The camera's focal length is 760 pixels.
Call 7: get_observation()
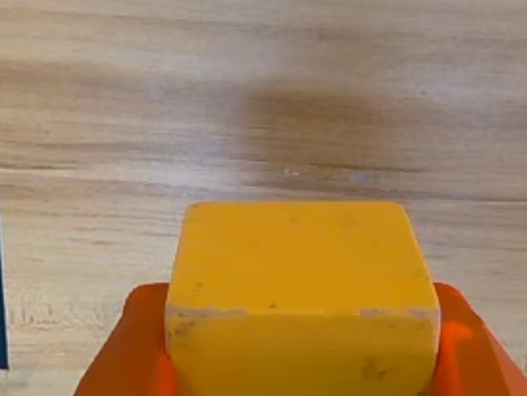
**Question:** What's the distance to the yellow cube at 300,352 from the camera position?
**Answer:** That's 11.1 cm.

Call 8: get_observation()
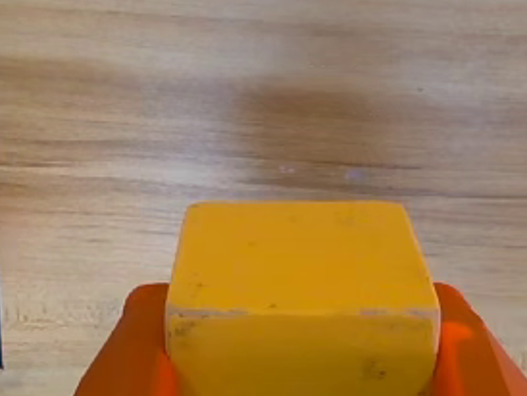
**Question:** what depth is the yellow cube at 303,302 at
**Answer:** That's 11.3 cm.

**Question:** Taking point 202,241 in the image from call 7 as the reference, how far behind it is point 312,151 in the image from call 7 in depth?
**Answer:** Estimated 8.4 cm.

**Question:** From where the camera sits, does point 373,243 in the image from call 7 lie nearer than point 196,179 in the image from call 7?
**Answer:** yes

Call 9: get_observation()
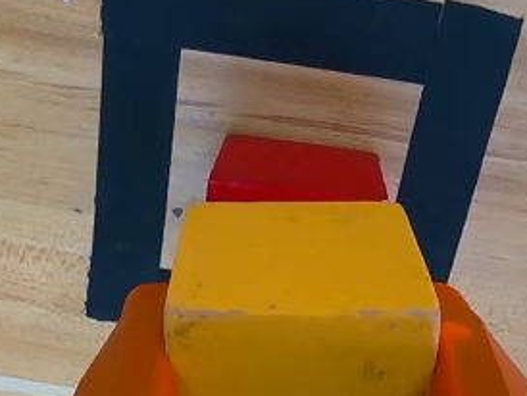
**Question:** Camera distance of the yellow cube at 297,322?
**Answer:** Roughly 11.0 cm.

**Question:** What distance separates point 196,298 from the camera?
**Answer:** The depth is 11.3 cm.

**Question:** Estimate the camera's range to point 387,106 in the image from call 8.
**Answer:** Depth: 20.7 cm.

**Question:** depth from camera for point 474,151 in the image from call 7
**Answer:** 21.0 cm from the camera.

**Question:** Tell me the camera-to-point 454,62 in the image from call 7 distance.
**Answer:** Somewhere near 20.4 cm.

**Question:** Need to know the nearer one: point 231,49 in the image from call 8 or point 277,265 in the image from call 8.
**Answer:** Point 277,265 in the image from call 8.

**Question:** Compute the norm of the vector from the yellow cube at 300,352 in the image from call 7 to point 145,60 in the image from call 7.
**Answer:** roughly 12.0 cm

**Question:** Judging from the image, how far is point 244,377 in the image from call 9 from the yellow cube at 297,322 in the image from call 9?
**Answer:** I get 1.2 cm.

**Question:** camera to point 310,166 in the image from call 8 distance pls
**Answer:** 21.3 cm.

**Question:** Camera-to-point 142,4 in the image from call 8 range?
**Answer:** Looks like 20.3 cm.

